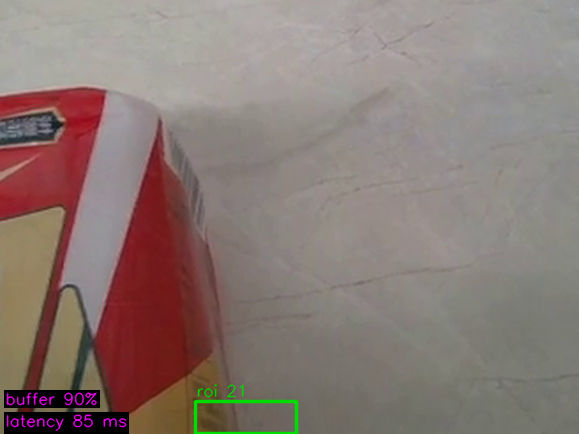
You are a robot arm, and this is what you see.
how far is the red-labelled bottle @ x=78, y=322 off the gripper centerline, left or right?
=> Left 1.4 in.
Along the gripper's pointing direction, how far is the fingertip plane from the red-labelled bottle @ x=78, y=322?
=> 0.9 in.
